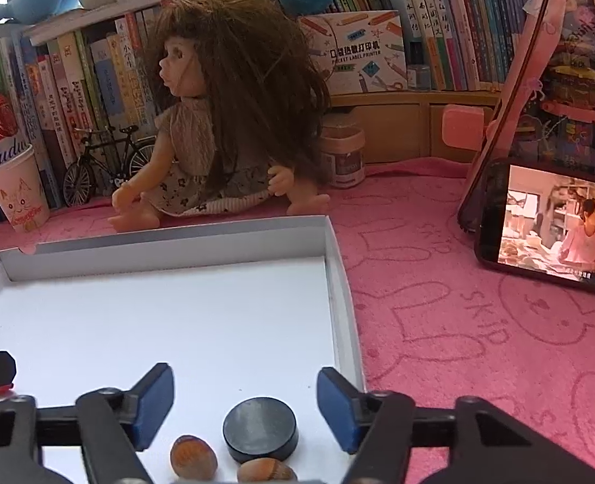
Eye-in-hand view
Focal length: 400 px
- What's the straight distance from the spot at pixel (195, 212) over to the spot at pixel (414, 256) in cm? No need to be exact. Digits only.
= 21
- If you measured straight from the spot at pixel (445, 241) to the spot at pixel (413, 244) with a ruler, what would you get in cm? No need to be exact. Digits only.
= 3
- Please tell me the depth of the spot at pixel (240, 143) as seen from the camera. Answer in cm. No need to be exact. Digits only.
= 36
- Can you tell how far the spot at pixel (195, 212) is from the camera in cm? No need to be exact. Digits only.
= 39
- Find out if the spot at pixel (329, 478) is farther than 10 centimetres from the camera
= Yes
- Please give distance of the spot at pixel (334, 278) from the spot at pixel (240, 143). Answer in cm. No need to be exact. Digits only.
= 17
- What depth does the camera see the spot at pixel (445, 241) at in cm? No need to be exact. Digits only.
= 32
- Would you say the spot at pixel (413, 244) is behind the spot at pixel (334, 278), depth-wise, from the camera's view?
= Yes
